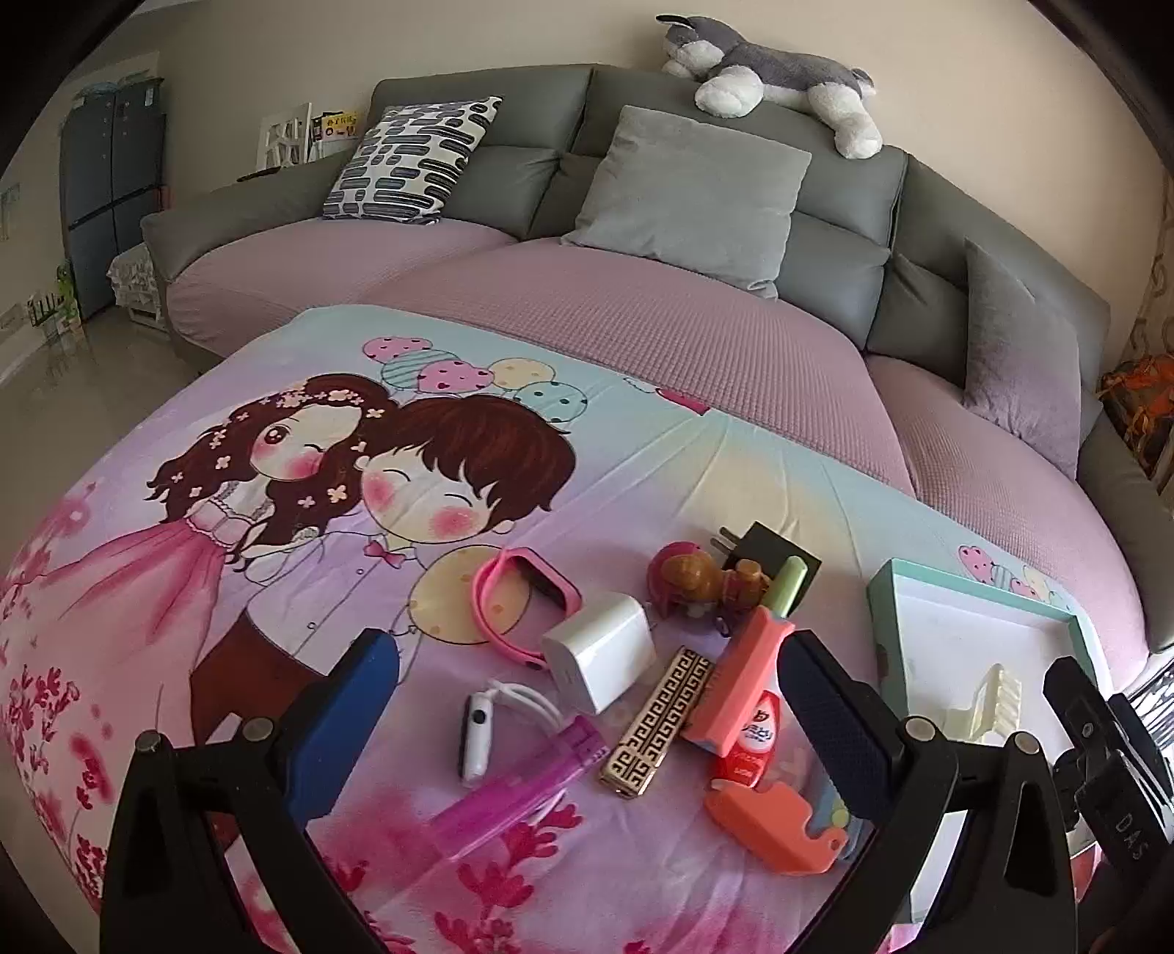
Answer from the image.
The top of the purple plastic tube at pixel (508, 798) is 28 millimeters above the table.
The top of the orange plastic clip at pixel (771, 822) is 18 millimeters above the table.
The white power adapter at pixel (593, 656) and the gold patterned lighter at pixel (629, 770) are 53 millimeters apart.
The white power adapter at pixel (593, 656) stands 35 millimeters high.
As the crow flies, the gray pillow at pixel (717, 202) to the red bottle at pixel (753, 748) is 828 millimeters.
